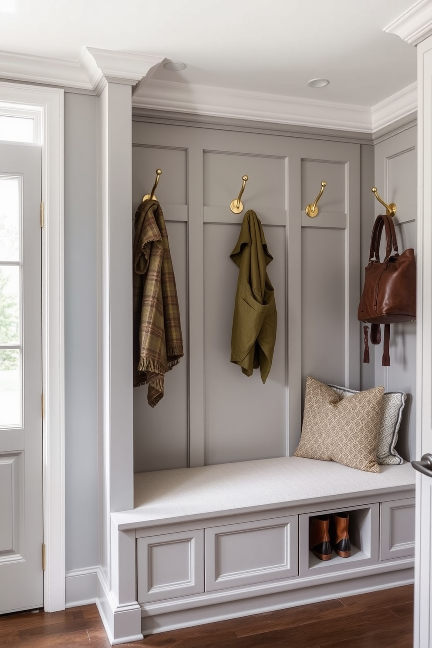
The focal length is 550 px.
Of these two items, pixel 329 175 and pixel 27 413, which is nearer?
pixel 27 413

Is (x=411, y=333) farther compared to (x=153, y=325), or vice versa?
(x=411, y=333)

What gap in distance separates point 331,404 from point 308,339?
1.30ft

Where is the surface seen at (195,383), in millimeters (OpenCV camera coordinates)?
(-104, 300, 2768)

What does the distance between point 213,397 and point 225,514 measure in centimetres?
69

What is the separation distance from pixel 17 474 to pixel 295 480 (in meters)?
1.24

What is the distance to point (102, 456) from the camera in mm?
2449

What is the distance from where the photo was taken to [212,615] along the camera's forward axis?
2.33 meters

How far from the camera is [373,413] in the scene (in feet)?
8.71

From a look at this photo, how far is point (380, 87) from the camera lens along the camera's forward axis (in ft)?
8.72

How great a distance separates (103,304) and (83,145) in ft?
2.39

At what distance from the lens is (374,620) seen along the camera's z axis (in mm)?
2330

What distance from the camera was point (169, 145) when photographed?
2719mm

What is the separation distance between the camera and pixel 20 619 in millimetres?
2352

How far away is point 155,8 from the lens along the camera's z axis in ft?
6.41

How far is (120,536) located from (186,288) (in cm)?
120

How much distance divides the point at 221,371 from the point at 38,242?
109 cm

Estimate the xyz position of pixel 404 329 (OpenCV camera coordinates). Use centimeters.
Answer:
(99, 3, 289)

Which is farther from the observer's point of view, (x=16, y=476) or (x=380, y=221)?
(x=380, y=221)

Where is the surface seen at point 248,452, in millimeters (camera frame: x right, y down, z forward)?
(170, 675, 2896)

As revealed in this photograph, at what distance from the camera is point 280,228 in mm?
2951
